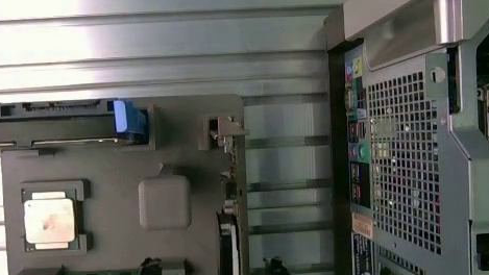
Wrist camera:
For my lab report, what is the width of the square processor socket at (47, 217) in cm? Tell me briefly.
Around 4.2 centimetres, I'd say.
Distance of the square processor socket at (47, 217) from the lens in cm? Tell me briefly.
35.1 centimetres or so.
